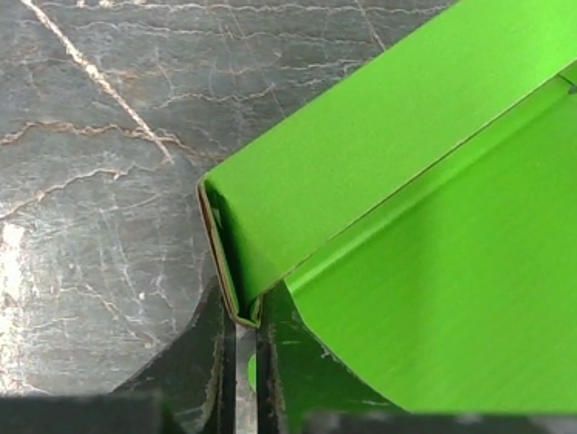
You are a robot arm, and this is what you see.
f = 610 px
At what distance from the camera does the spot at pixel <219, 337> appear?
104 mm
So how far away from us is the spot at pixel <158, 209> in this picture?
179 mm
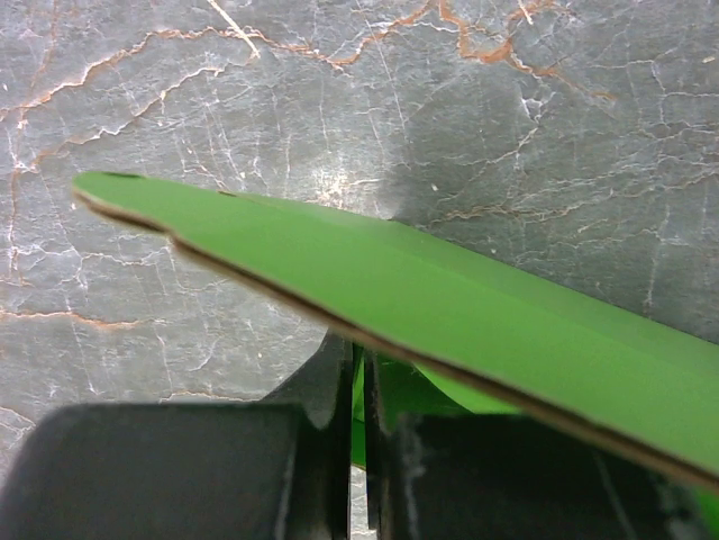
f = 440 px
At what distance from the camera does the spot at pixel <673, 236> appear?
139 mm
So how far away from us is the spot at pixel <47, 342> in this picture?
190 mm
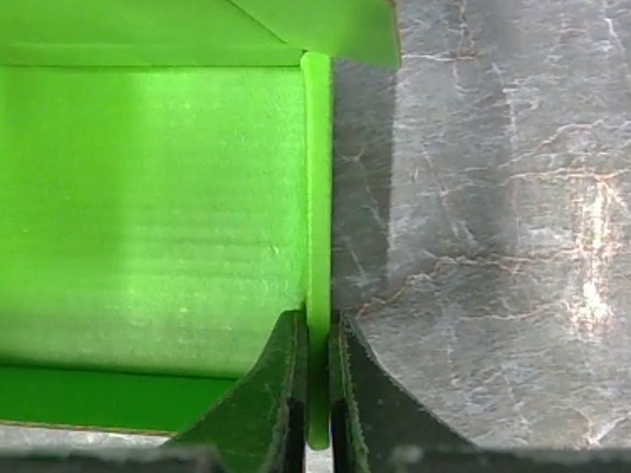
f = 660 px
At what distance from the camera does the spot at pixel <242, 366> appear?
161 mm
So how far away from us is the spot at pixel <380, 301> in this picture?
154 mm
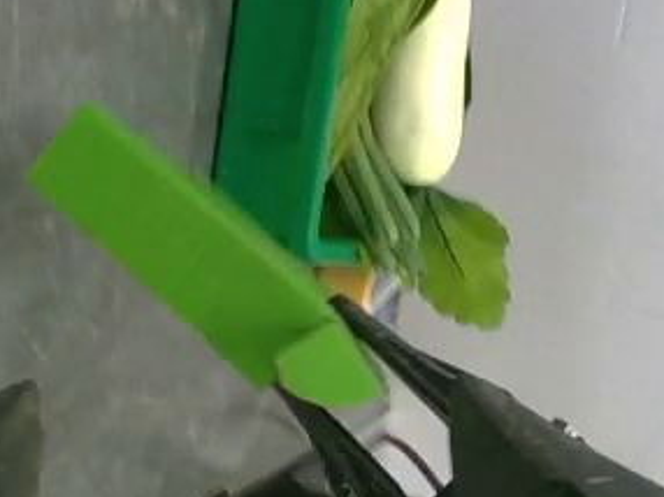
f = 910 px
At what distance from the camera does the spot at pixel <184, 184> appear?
228 mm
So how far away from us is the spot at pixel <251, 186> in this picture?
449 mm
